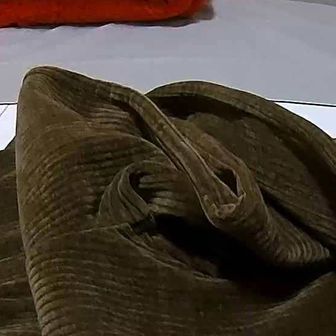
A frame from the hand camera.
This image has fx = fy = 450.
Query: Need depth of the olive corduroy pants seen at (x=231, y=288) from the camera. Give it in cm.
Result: 32.6
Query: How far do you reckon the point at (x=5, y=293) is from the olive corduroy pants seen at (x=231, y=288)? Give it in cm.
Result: 18.0
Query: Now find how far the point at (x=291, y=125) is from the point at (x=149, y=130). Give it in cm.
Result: 12.3
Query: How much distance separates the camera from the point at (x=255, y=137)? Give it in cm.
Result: 36.5
